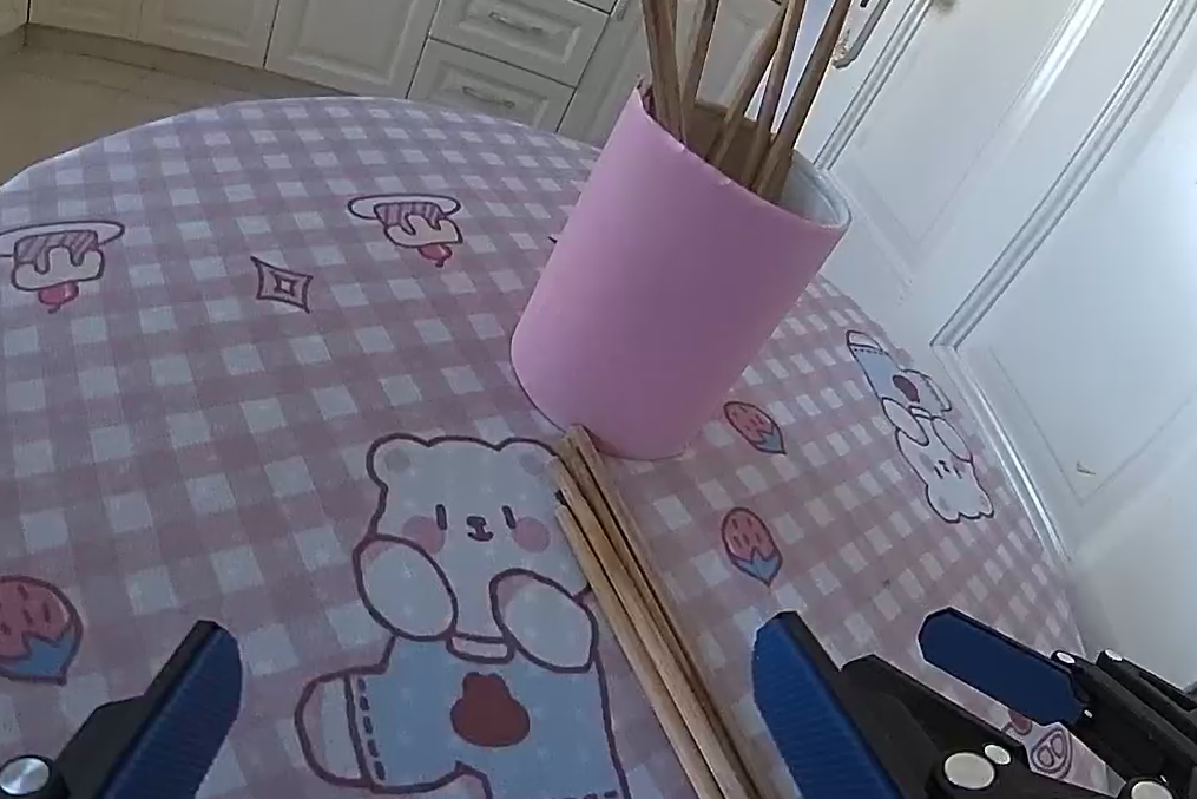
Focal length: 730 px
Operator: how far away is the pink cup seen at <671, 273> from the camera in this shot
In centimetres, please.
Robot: The camera is 20.5 centimetres from the pink cup seen at <671, 273>.
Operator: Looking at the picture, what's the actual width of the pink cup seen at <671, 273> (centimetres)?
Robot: About 7.5 centimetres across.
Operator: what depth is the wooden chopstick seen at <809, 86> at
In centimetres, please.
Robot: It's 22.2 centimetres away.
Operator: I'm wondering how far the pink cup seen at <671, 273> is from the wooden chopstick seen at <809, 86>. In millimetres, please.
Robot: About 99 millimetres, straight-line.
